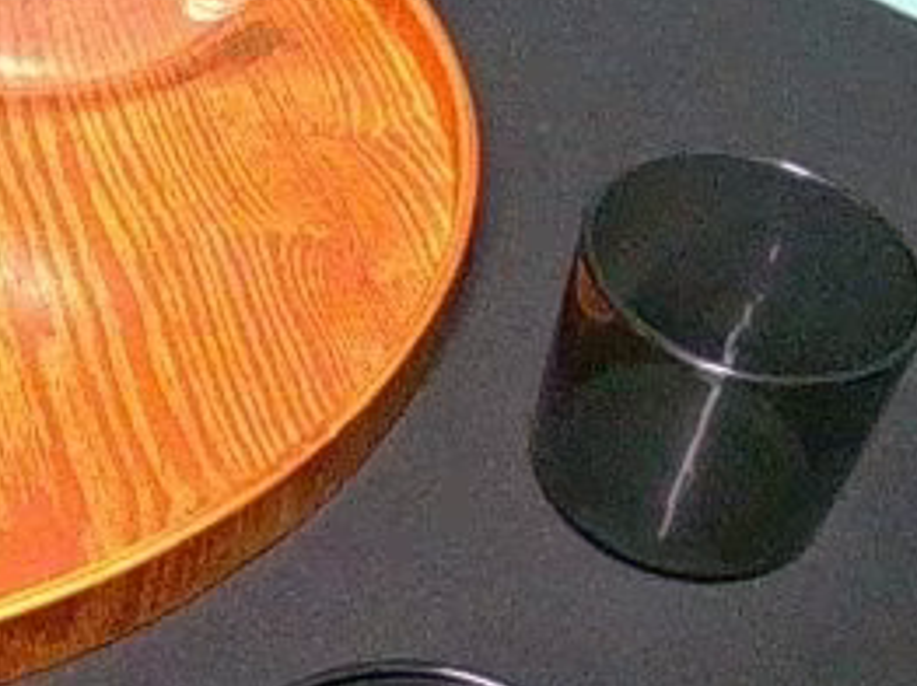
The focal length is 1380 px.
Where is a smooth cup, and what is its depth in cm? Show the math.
Pixel: (743, 316)
Edge pixels: (617, 550), (806, 171)
Size in pixels = sqrt((806 - 617)^2 + (550 - 171)^2) = 424 px
Actual size: about 8.4 cm
Depth = focal length * actual size / size in pixels = 1380 * 8.4 / 424 = 27.3 cm
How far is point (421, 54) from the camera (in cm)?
37.4
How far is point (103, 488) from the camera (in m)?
0.274
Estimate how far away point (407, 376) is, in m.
0.293
